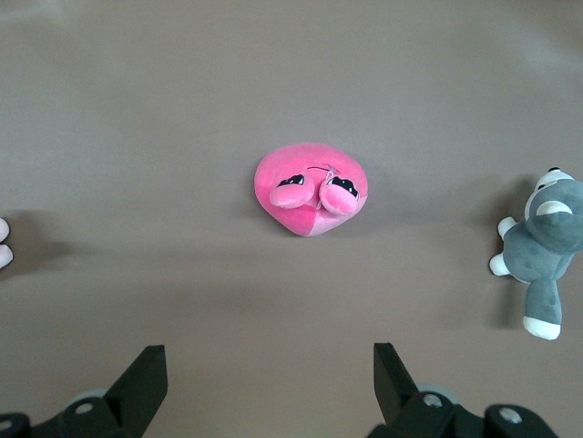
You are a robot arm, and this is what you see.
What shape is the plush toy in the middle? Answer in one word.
Heart

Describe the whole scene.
A pink plush with a face lies on a plain beige-grey surface, with a grey-blue and white stuffed animal at the right edge. Part of something white pokes in at the left edge. Two black gripper fingers reach in from the bottom.

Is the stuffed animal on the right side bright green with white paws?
No, it's grey-blue with white paws.

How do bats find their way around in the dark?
Many bats make high-pitched calls and listen for the echoes.

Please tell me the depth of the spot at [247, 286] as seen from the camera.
0.666 m.

